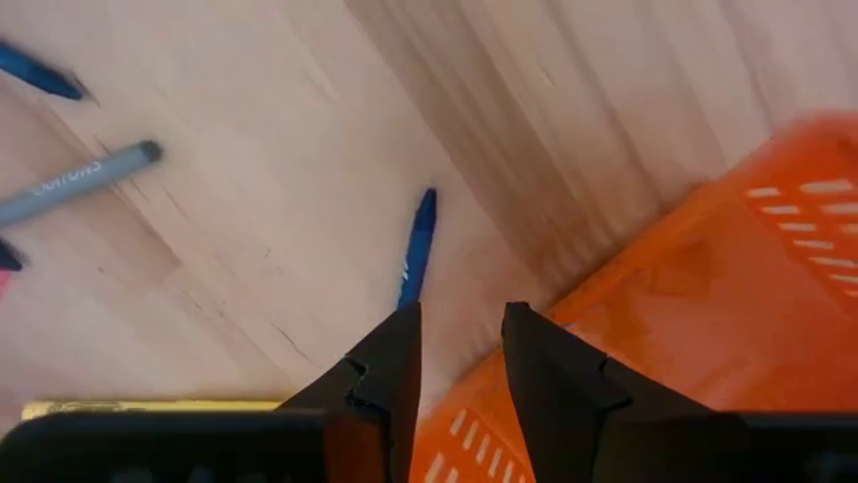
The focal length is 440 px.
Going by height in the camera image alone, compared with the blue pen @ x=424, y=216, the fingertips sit lower.
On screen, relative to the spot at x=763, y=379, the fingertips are higher.
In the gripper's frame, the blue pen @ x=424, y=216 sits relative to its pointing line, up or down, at 1.2cm up.
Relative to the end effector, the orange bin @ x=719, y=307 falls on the right.
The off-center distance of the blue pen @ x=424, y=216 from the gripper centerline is 1.1cm to the left.
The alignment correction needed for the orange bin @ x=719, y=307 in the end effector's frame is 9.6cm to the right and 2.1cm down.
